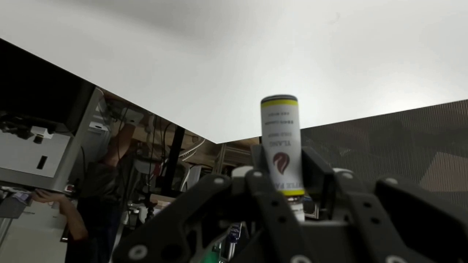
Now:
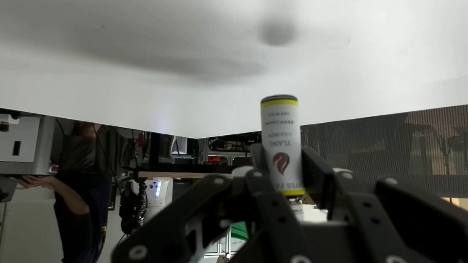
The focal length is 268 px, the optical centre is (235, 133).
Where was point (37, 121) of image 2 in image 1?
[67, 140]
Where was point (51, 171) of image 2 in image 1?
[66, 189]
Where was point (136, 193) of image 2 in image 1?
[143, 219]
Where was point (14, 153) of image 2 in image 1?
[38, 167]
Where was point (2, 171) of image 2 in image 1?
[23, 182]
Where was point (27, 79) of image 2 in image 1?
[117, 39]
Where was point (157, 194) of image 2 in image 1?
hidden
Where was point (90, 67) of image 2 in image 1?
[165, 29]
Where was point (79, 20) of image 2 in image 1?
out of view
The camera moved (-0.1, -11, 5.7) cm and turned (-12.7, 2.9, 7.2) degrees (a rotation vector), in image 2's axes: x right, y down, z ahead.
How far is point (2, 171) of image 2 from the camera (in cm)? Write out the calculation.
Same point in image 1: (23, 182)
Lens distortion: small
Corrected for the turn = (23, 182) rotated by (12.7, -2.9, -7.2) degrees = (11, 150)
Parallax in y = 150 − 171 = -21 px
Pixels from centre = 150 − 133 = 17 px
Depth = (focal length × move down − pixels from centre × move ahead) / parallax = (268 × (-11) − 17 × 5.7) / (-21) = (-2948 − 96.9) / (-21) = -3044.9 / (-21) = 145.0 cm
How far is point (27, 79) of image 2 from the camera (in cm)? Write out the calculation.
Same point in image 1: (117, 39)
Lens distortion: small
Corrected for the turn = (117, 39) rotated by (12.7, -2.9, -7.2) degrees = (70, -19)
Parallax in y = -19 − 79 = -98 px
Pixels from centre = -19 − 133 = -152 px
Depth = (focal length × move down − pixels from centre × move ahead) / parallax = (268 × (-11) − (-152) × 5.7) / (-98) = (-2948 − (-866.4)) / (-98) = -2081.6 / (-98) = 21.2 cm
